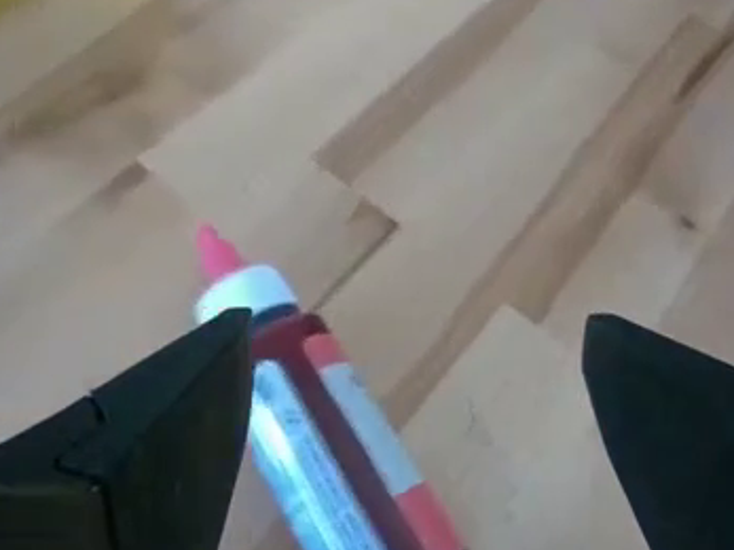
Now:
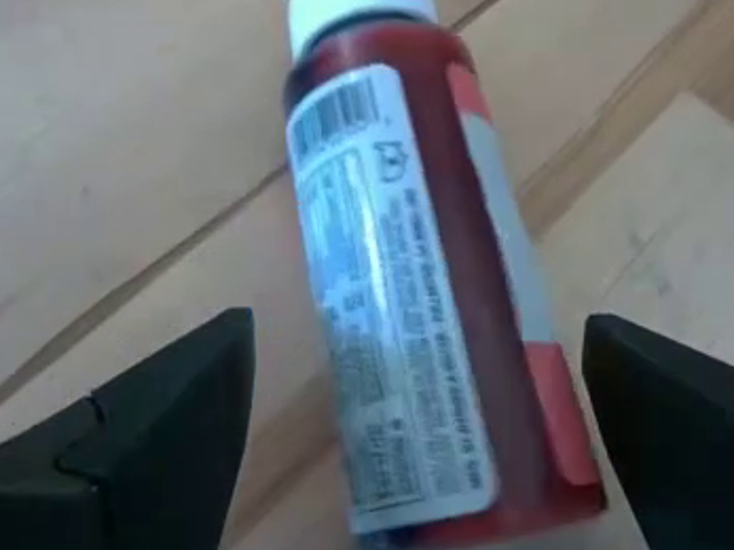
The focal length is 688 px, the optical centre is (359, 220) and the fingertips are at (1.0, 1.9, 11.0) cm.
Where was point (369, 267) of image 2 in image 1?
[294, 484]
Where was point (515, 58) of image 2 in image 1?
[393, 287]
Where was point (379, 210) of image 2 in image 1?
[291, 450]
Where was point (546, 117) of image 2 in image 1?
[413, 329]
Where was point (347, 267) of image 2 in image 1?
[282, 484]
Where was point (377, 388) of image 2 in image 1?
out of view
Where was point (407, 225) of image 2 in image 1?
[309, 456]
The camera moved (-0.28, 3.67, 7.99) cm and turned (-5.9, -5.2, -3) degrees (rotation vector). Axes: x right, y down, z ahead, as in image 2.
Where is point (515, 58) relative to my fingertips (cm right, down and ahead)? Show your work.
In image 1: (393, 287)
Lens distortion: small
Corrected for the turn = (393, 287) rotated by (5.9, 5.2, 3) degrees = (454, 220)
Shift in y = 220 - 58 = 162 px
Pixels from centre = 220 - 220 = 0 px
Depth = (focal length * move down - pixels from centre * move ahead) / shift = (688 * 3.67 - 0 * 7.99) / 162 = (2524.96 - 0) / 162 = 2524.96 / 162 = 15.6 cm
Right of the camera = (x - centre x) * depth / focal length = (515 - 359) * 15.6 / 688 = 3.5 cm
Down from the camera = (y - centre y) * depth / focal length = (58 - 220) * 15.6 / 688 = -3.7 cm
Offset = (right, down, depth) - fingertips = (3.5, -3.7, 15.6) - (1.0, 1.9, 11.0) = (2.5, -5.6, 4.6) cm
Between the fingers? no
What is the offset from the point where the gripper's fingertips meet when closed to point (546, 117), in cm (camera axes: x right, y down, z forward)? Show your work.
In image 1: (413, 329)
Lens distortion: small
Corrected for the turn = (413, 329) rotated by (5.9, 5.2, 3) degrees = (472, 262)
Shift in y = 262 - 117 = 145 px
Pixels from centre = 262 - 220 = 42 px
Depth = (focal length * move down - pixels from centre * move ahead) / shift = (688 * 3.67 - 42 * 7.99) / 145 = (2524.96 - 335.58) / 145 = 2189.38 / 145 = 15.1 cm
Right of the camera = (x - centre x) * depth / focal length = (546 - 359) * 15.1 / 688 = 4.1 cm
Down from the camera = (y - centre y) * depth / focal length = (117 - 220) * 15.1 / 688 = -2.3 cm
Offset = (right, down, depth) - fingertips = (4.1, -2.3, 15.1) - (1.0, 1.9, 11.0) = (3.1, -4.2, 4.1) cm
Between the fingers? no
